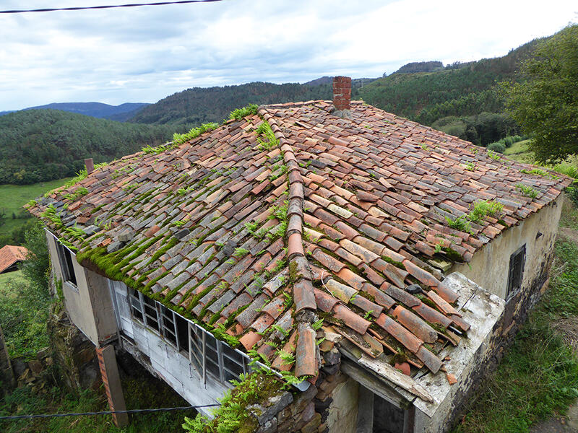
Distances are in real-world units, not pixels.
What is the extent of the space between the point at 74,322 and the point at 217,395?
6.90 metres

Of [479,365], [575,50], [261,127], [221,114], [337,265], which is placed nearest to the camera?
[337,265]

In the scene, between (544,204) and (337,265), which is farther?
(544,204)

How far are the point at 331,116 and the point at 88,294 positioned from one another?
7460mm

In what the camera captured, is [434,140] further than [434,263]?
Yes

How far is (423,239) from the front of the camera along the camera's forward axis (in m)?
4.88

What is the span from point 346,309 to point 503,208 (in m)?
4.00

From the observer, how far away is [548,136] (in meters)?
18.3

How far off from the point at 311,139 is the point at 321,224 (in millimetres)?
3060

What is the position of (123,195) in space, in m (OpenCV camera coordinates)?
(-3.73, -0.48, 7.84)

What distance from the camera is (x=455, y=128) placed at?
38.5 meters

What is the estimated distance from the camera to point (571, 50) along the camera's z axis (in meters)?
17.2

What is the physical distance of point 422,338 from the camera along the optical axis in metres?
3.50

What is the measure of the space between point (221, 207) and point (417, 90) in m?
54.8

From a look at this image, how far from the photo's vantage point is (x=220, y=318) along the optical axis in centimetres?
390

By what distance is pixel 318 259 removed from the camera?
13.8ft

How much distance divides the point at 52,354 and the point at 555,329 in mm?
16750

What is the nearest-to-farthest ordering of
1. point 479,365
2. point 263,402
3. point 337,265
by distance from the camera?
point 263,402 → point 337,265 → point 479,365

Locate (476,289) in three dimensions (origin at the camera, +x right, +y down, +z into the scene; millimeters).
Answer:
(2281, 883, 4242)

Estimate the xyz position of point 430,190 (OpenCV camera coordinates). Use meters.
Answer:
(2.53, -0.47, 6.23)

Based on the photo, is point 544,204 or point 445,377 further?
point 544,204

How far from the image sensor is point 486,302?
13.3 feet

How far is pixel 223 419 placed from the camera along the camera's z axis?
3117 millimetres
